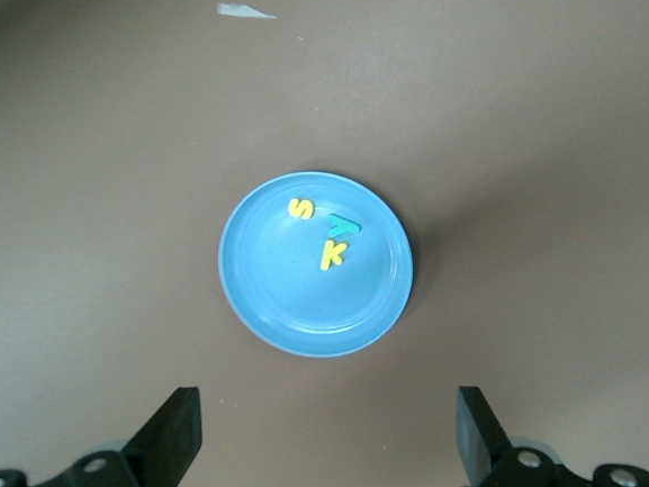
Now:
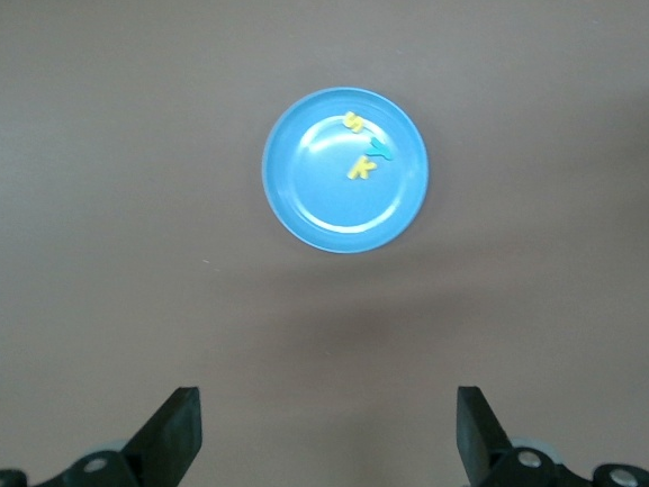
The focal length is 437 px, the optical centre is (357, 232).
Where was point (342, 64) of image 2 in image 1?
[261, 149]
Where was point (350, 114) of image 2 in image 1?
[293, 201]
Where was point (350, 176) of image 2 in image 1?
[323, 267]
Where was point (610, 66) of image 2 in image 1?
[579, 8]
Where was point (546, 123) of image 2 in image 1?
[524, 112]
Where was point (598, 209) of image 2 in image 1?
[634, 185]
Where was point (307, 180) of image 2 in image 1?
[281, 287]
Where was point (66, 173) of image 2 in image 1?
[55, 367]
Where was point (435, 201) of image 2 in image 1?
[431, 254]
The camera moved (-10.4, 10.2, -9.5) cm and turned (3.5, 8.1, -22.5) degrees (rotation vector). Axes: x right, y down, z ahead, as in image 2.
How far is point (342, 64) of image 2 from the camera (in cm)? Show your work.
Match in image 1: (261, 149)
Lens distortion: small
Without the rotation = (261, 149) rotated by (-3.5, -8.1, 22.5) degrees = (233, 130)
Disparity in x = 233 - 342 = -109 px
Pixels from centre = 233 - 357 = -124 px
Depth = (focal length * move right - pixels from centre * move ahead) / disparity = (437 * (-10.4) - (-124) * (-9.5)) / (-109) = (-4544.8 - 1178) / (-109) = -5722.8 / (-109) = 52.5 cm
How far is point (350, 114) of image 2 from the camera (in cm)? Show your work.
Match in image 1: (293, 201)
Lens distortion: small
Without the rotation = (293, 201) rotated by (-3.5, -8.1, 22.5) degrees = (242, 192)
Disparity in x = 242 - 350 = -108 px
Pixels from centre = 242 - 357 = -115 px
Depth = (focal length * move right - pixels from centre * move ahead) / disparity = (437 * (-10.4) - (-115) * (-9.5)) / (-108) = (-4544.8 - 1092.5) / (-108) = -5637.3 / (-108) = 52.2 cm
